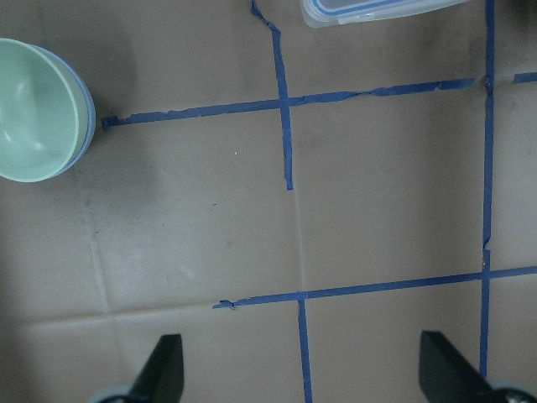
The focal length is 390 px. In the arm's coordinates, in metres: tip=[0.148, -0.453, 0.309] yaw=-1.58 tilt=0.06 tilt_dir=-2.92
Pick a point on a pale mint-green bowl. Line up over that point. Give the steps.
Pale mint-green bowl: at (45, 117)
Going straight down, the gripper lands at: (277, 209)
Offset right in the image ≈ -0.255 m
Offset up in the image ≈ 0.115 m
Image right, in the arm's axes = (cos(yaw), sin(yaw)) = (cos(-1.58), sin(-1.58)) = (-0.009, -1.000)
Image up, in the arm's axes = (-sin(yaw), cos(yaw)) = (1.000, -0.009)
Move = offset right × image right + offset up × image up = -0.255 × (-0.009, -1.000) + 0.115 × (1.000, -0.009) = (0.117, 0.254) m
Target = tip + move = (0.148, -0.453) + (0.117, 0.254) = (0.265, -0.199) m
Distance to move = √(0.117² + 0.254²) = 0.280 m
Already lined up (within 0.02 m)? 0.280 ≥ 0.02, so no
